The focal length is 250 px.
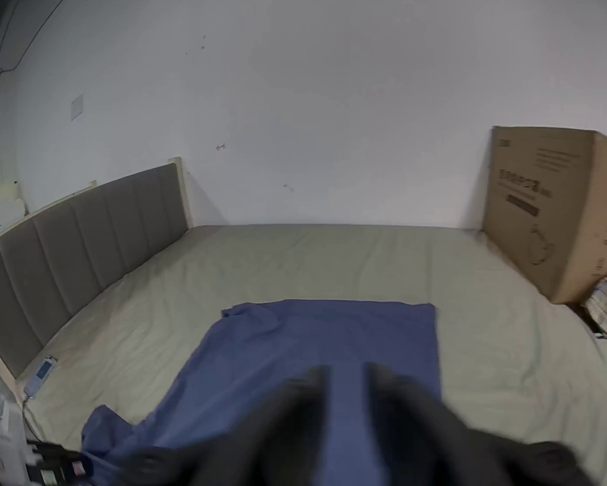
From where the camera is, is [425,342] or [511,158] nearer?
[425,342]

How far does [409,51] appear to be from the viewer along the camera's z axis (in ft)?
2.555

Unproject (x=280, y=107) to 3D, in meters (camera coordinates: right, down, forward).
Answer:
(-0.124, -0.600, 1.016)

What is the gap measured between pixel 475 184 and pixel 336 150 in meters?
0.655

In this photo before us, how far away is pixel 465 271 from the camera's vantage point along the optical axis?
658 millimetres

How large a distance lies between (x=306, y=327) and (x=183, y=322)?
317 mm

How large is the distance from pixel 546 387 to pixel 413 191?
92.6cm

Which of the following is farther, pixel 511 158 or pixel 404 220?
pixel 404 220

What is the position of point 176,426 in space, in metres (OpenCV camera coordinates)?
(-0.227, 0.292, 0.309)

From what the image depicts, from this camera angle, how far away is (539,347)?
333 millimetres

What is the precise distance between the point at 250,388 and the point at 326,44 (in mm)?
1204

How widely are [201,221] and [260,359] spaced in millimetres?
1066

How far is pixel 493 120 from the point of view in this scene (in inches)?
31.13

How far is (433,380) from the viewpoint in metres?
0.346

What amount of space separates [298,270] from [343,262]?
145 millimetres

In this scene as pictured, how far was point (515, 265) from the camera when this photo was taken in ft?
2.136

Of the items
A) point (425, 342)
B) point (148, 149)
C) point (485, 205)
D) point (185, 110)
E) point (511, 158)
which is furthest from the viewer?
point (148, 149)

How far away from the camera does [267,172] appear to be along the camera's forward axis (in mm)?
1148

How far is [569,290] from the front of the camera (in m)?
0.411

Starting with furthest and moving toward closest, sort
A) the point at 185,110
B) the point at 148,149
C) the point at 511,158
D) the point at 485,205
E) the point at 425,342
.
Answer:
the point at 148,149 > the point at 185,110 > the point at 485,205 > the point at 511,158 > the point at 425,342

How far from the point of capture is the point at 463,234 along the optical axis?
936 millimetres

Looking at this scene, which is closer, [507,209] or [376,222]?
[507,209]

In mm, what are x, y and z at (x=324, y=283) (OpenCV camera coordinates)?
(57, 111, 685)
